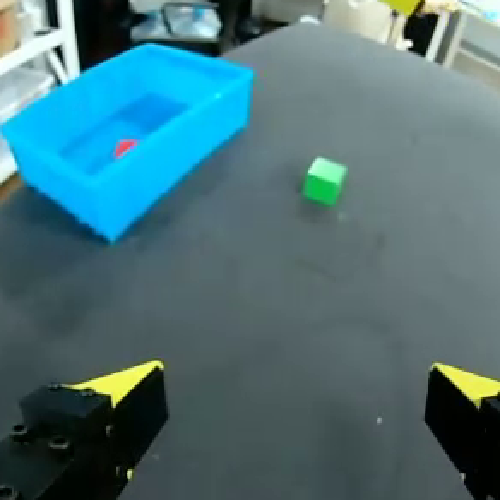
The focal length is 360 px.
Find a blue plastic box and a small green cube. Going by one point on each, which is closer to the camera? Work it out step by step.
Blue plastic box: at (175, 100), depth ≈ 42.2 cm
Small green cube: at (324, 180), depth ≈ 32.6 cm
Compare the depths: 32.6 < 42.2
Closer: small green cube
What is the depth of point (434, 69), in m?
0.689
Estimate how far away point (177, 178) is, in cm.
32.9
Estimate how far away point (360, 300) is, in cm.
27.9
